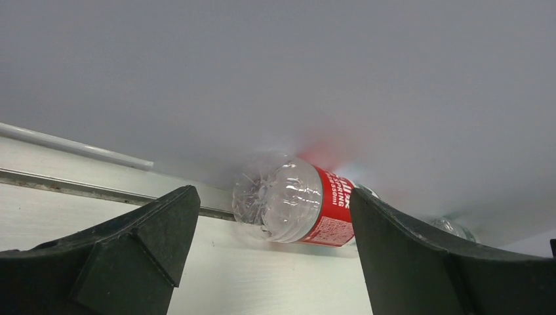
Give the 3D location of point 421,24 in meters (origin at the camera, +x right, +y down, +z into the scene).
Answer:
(0.078, -0.076, 0.157)

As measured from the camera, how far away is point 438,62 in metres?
0.182

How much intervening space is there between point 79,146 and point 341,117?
166 millimetres

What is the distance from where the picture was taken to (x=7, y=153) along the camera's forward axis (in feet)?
0.456

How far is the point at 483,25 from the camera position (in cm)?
16.7

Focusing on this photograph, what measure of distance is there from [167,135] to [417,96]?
6.86 inches

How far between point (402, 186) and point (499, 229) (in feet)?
1.575

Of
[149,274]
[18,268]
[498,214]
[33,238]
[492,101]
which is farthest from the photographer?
[498,214]

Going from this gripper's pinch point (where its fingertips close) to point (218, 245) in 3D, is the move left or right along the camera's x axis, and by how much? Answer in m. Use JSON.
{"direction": "left", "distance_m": 0.039}

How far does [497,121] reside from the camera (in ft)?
0.846

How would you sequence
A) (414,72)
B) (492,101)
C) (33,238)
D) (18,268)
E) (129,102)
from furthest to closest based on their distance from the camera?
1. (492,101)
2. (414,72)
3. (129,102)
4. (33,238)
5. (18,268)

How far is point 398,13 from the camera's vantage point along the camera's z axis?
0.487 feet

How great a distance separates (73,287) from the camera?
6.2cm

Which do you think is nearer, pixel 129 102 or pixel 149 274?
pixel 149 274

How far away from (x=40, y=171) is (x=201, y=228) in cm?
9.3

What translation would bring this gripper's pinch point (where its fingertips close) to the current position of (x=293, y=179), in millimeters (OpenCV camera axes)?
(13, -4, 45)

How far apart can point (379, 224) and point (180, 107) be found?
0.406ft

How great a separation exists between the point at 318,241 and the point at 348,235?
30mm

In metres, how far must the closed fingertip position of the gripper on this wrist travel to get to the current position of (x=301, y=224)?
0.058

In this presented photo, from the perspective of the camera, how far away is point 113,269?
0.251 ft

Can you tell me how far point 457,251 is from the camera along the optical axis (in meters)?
0.065

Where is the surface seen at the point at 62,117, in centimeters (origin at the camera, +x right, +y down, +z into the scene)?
(-11.6, -2.3, 14.8)

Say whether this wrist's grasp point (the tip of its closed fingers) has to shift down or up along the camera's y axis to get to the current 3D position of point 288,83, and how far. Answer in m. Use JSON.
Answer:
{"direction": "up", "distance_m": 0.062}

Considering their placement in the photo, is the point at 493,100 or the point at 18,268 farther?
the point at 493,100

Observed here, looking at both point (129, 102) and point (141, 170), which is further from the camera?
point (141, 170)

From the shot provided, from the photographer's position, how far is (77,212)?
14.2 cm

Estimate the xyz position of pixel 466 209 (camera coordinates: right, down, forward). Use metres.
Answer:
(0.294, 0.078, 0.449)
